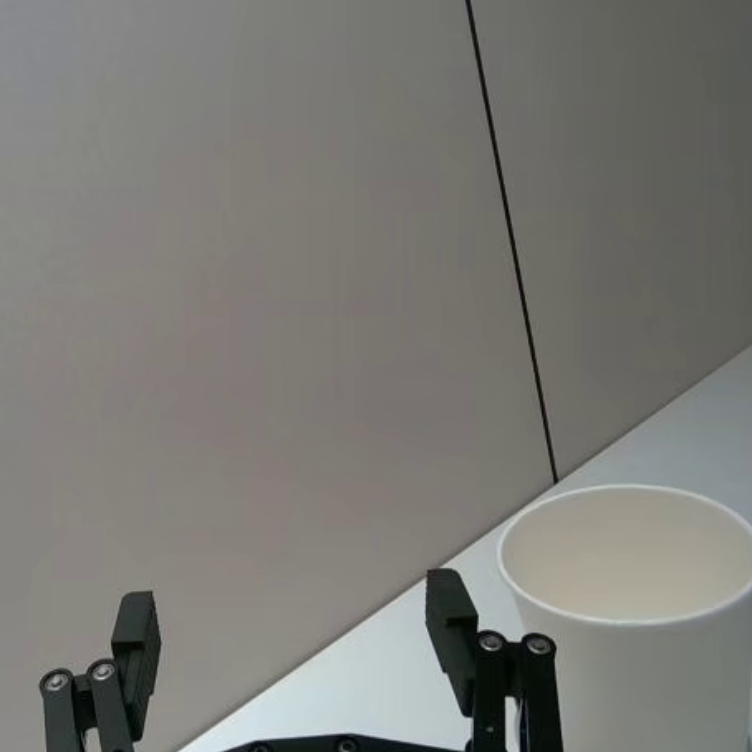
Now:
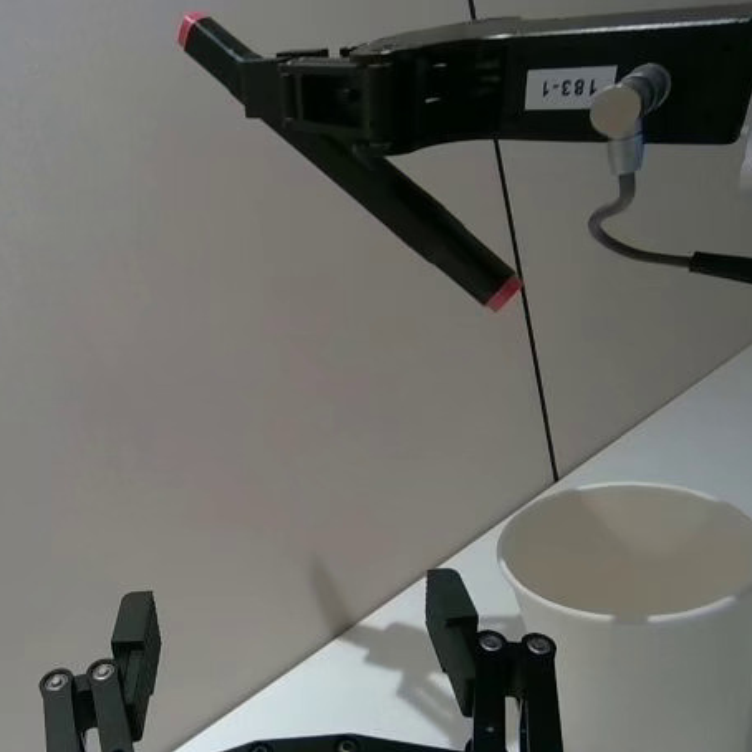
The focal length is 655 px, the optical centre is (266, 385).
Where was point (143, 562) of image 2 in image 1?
[143, 565]
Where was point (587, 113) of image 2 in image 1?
moved
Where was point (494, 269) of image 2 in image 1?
moved
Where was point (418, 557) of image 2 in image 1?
[417, 559]
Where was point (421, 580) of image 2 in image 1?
[423, 580]
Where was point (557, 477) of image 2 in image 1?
[556, 479]
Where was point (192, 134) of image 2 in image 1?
[192, 139]
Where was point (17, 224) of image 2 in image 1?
[17, 229]
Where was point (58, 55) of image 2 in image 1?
[58, 60]
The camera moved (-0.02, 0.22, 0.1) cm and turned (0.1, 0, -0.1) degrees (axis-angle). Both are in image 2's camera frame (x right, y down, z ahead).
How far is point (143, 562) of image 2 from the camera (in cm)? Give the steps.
In image 1: (143, 565)
Lens distortion: small
With the camera's turn undone = (143, 565) rotated by (-0.1, 0, 0.1) degrees = (143, 566)
Disparity in y = 566 - 562 = 4 px, too small to triangulate
Estimated depth: about 34.5 cm
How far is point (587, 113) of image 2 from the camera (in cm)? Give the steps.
In image 1: it moved, so can't triangulate
Estimated depth: about 15.4 cm
